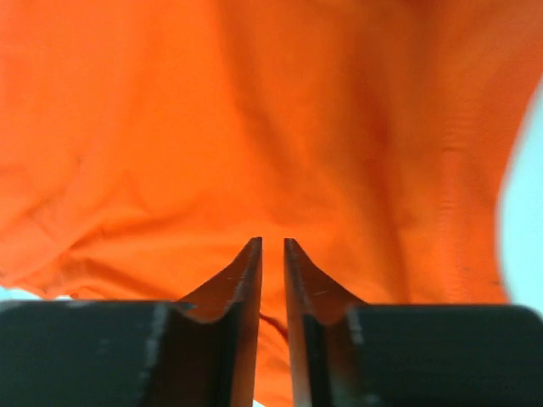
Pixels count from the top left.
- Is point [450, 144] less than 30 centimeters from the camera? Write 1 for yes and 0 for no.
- 1
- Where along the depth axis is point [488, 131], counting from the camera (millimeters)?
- 138 millimeters
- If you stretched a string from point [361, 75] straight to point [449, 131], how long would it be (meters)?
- 0.047 meters
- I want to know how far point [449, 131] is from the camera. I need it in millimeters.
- 147 millimeters
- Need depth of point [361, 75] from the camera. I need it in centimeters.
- 15.5 centimeters
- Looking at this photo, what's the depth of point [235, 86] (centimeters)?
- 18.5 centimeters
